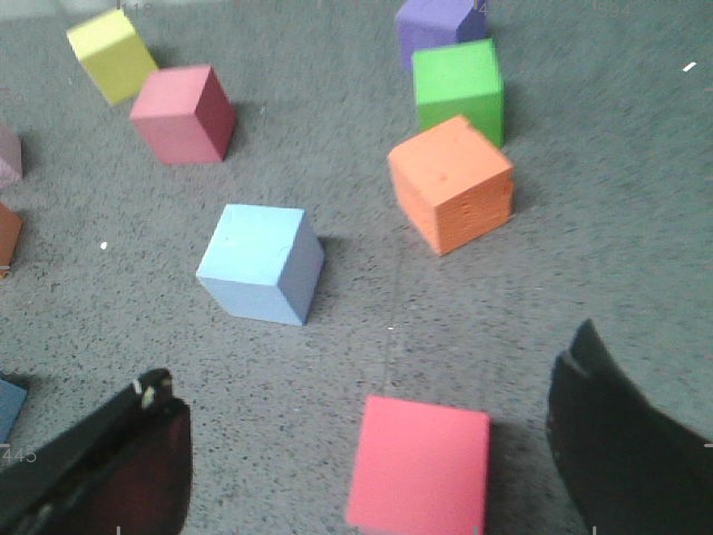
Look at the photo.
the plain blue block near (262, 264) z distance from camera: 0.353 m
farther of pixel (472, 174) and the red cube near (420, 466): pixel (472, 174)
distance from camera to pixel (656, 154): 0.410 m
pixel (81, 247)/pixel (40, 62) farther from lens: pixel (40, 62)
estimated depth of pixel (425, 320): 0.372 m
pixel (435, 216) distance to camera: 0.358 m
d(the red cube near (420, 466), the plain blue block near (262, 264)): 0.158 m
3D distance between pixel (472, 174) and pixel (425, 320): 0.102 m
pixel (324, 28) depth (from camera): 0.579 m
